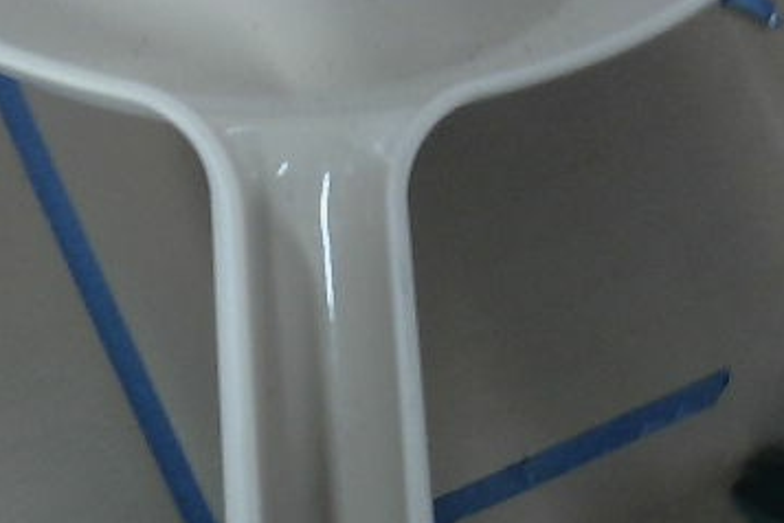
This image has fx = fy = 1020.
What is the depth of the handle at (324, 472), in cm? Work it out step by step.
Physical size ≈ 2.8 cm
Edge pixels: (225, 478), (427, 466)
Size in the image = √((427 - 225)² + (478 - 466)²) = 202 px
Depth = focal length × physical size / size in the image = 1020 × 2.8 / 202 = 14.1 cm
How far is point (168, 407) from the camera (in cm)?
34.1
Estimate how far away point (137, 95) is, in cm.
15.8
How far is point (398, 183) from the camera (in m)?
0.15
